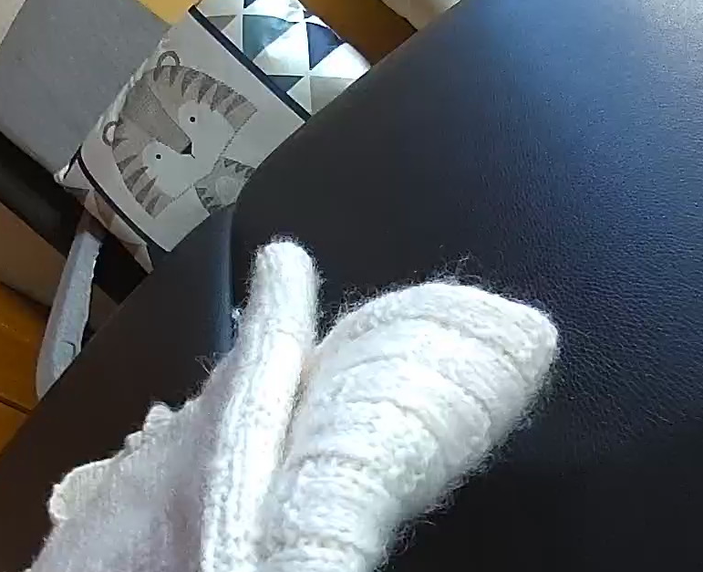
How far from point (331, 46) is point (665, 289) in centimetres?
71.6

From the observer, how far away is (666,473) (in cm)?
13.6

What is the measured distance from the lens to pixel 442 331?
12.1cm

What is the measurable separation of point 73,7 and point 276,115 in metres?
0.443

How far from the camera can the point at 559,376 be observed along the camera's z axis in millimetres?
179

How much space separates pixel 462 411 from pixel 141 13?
937 mm

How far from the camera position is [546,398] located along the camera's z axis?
0.177m

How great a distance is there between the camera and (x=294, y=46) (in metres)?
0.761

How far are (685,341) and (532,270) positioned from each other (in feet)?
0.230

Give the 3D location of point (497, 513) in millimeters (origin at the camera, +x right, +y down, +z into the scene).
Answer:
(49, 70, 165)

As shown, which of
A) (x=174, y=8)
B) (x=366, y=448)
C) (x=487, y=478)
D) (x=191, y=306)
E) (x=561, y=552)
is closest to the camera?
(x=366, y=448)

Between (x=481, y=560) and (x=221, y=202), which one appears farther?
(x=221, y=202)

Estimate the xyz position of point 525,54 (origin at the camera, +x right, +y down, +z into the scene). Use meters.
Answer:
(0.101, -0.135, 0.291)

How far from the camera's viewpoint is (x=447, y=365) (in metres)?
0.115

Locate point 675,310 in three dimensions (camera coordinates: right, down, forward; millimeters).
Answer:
(106, 2, 161)

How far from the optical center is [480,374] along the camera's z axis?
116 millimetres

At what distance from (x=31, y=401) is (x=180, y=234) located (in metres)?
0.752

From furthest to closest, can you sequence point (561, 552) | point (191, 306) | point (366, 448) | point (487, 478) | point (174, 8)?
point (174, 8)
point (191, 306)
point (487, 478)
point (561, 552)
point (366, 448)

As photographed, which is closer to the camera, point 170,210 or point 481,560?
point 481,560

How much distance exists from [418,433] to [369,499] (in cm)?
1.6

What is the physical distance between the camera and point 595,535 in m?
0.140

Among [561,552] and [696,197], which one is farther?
[696,197]

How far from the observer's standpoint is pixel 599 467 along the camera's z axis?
0.151m
